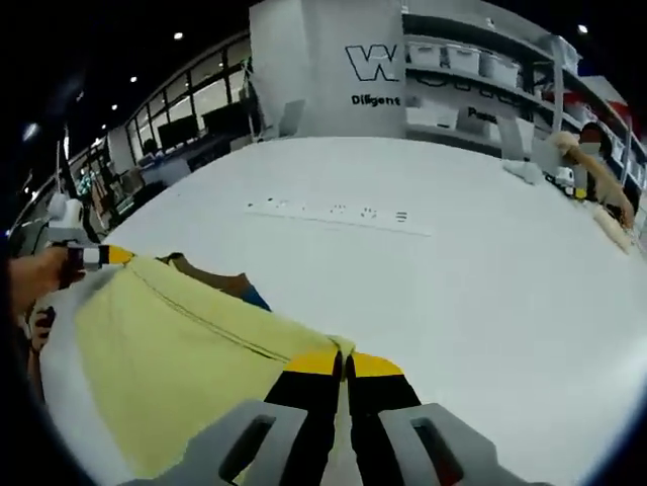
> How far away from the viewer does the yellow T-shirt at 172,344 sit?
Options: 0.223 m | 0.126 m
0.126 m
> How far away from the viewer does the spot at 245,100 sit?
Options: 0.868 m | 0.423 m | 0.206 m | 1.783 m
1.783 m
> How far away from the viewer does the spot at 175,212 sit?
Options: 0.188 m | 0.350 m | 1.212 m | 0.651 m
0.350 m
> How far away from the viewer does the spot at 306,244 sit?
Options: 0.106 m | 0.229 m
0.229 m
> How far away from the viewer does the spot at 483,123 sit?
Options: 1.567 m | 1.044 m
1.567 m
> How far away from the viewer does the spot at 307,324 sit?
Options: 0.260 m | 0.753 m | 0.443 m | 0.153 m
0.153 m
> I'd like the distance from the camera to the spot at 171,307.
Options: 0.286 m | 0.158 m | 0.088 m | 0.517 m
0.158 m
